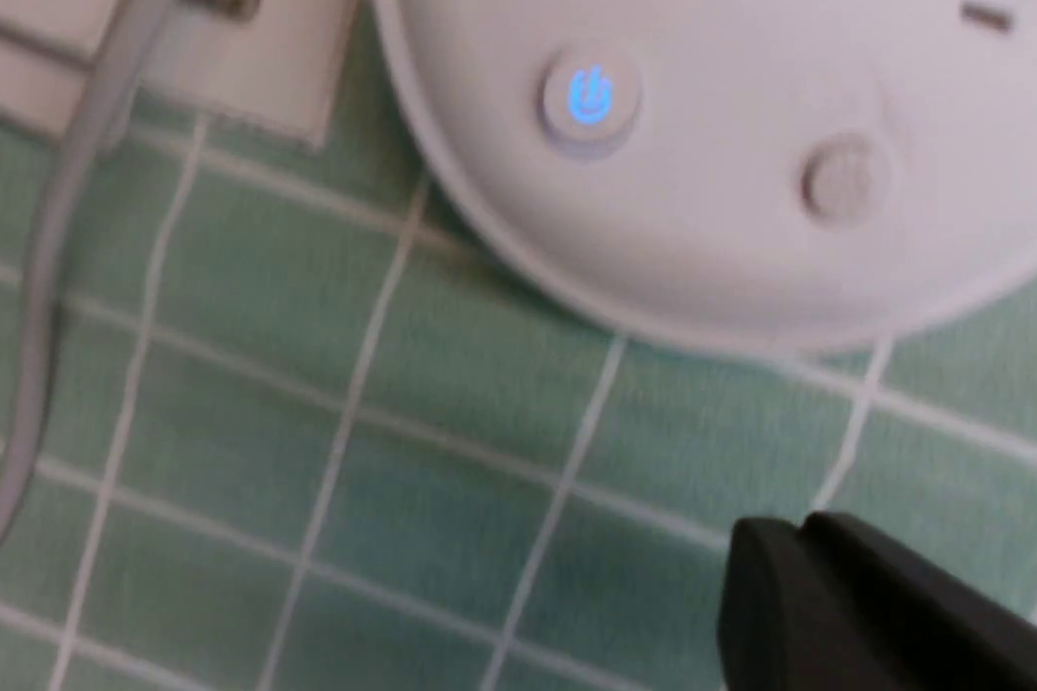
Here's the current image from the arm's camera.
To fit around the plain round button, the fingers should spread 0.5 inches.
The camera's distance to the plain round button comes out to 5.6 inches.
